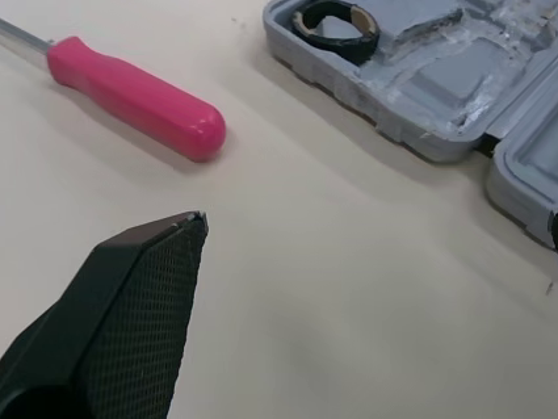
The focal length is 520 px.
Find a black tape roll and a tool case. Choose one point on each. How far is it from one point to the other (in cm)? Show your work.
Black tape roll: pixel (357, 49), depth ≈ 24.5 cm
Tool case: pixel (515, 55), depth ≈ 27.2 cm
Difference in the image plane ≈ 8.4 cm
Depth difference = 27.2 - 24.5 = 2.7 cm
Distance = sqrt(difference in the image plane^2 + depth difference^2) = sqrt(8.4^2 + 2.7^2) = 8.8 cm
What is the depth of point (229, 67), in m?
0.255
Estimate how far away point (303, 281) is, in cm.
18.8
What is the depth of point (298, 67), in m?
0.244
